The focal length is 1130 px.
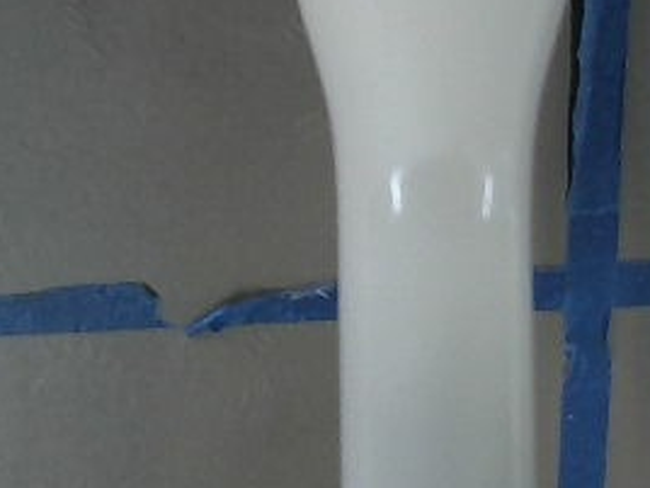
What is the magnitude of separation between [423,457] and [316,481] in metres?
0.103

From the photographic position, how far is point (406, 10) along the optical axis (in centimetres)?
13.0

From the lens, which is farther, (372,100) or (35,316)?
(35,316)

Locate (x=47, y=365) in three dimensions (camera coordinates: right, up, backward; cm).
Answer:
(-5.4, -2.4, -22.0)

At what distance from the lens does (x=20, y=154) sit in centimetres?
20.5

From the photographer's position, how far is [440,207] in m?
0.132

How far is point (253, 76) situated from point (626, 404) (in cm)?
10.0

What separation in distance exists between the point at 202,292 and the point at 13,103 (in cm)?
4.9

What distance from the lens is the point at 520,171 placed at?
0.136 metres

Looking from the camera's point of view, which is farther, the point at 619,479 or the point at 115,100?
the point at 619,479

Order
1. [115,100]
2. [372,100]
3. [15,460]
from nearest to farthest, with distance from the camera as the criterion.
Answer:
[372,100]
[115,100]
[15,460]

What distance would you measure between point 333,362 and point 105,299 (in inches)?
1.80

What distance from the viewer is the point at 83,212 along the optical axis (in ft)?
0.686

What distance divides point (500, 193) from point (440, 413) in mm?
27

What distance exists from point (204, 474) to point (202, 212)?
0.056 meters

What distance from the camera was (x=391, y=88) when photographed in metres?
0.132

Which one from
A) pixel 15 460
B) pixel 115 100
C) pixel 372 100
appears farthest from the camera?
pixel 15 460

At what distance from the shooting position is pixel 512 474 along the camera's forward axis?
13.4 centimetres

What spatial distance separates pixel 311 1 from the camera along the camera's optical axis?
13.9 centimetres

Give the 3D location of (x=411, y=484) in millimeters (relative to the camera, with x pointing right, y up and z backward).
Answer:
(10, -28, -132)

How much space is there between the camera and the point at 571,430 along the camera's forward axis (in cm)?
22.8

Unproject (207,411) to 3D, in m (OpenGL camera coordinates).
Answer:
(-0.023, -0.033, -0.224)
